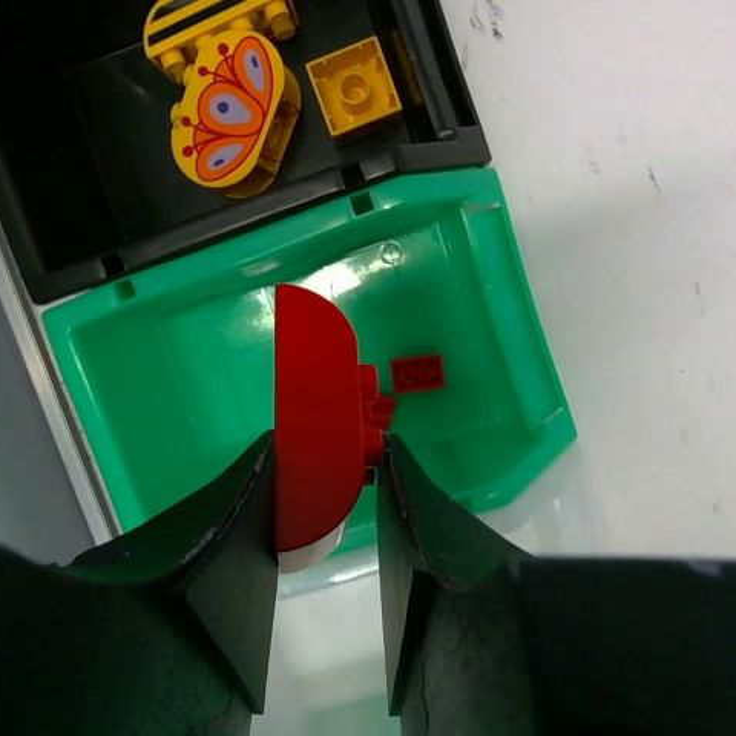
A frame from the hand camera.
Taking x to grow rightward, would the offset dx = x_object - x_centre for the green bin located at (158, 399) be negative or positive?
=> Negative
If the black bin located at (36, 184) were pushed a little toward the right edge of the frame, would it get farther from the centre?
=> No
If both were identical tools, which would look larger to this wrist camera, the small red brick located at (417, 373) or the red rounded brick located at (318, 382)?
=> The red rounded brick
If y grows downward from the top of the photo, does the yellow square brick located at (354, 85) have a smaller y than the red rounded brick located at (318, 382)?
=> Yes
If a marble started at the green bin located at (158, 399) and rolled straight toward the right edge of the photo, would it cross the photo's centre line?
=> Yes
